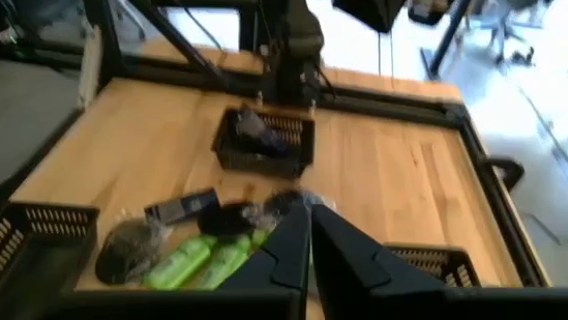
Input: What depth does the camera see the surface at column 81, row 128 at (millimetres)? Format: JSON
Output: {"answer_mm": 570}
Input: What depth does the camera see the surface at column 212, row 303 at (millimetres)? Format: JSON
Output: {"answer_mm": 34}
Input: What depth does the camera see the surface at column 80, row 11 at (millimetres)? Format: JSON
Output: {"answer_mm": 2566}
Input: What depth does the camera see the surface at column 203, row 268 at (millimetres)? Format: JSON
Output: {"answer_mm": 419}
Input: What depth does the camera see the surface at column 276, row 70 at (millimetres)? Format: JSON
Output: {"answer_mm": 649}
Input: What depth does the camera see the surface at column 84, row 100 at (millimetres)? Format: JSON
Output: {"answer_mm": 615}
